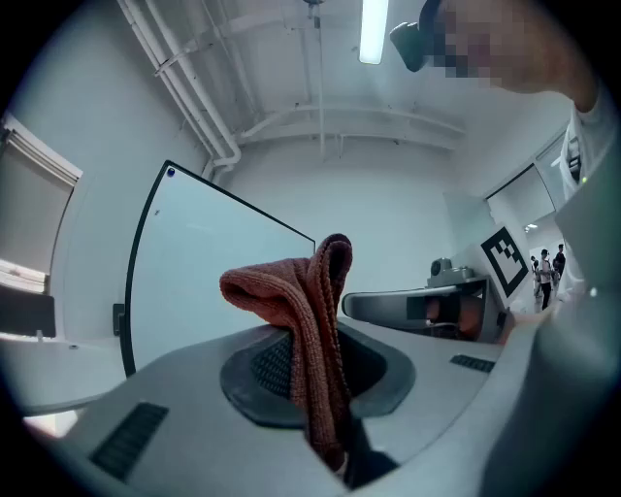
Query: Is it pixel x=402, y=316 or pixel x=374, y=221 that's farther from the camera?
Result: Pixel x=374, y=221
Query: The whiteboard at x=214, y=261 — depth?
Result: Approximately 0.57 metres
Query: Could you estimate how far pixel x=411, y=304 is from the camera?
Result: Approximately 0.10 metres
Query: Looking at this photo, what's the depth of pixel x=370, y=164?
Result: Approximately 1.86 metres
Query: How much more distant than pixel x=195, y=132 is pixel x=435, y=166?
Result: Approximately 0.60 metres
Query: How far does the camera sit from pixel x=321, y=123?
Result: Approximately 1.32 metres
